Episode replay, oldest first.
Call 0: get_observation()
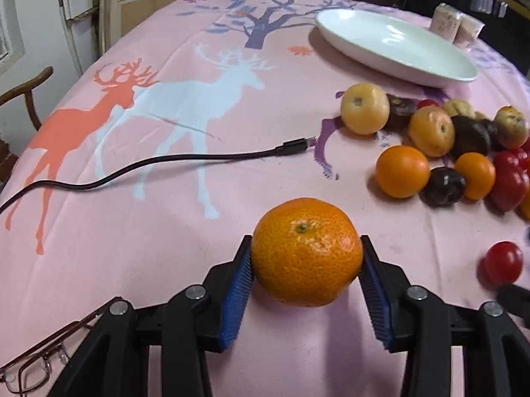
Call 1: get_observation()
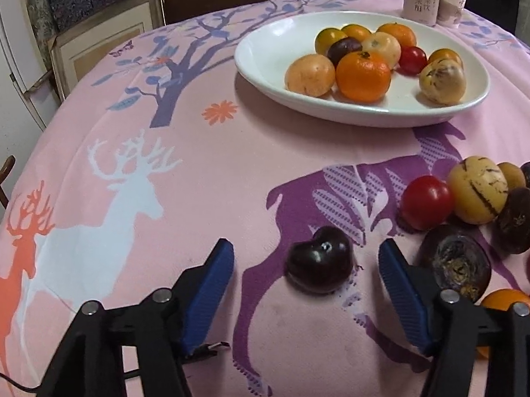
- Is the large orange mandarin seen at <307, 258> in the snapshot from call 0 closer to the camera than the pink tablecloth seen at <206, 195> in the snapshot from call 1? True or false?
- true
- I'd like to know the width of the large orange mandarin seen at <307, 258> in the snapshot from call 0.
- 0.044 m
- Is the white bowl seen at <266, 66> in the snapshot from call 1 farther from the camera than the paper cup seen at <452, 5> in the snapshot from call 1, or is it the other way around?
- the paper cup
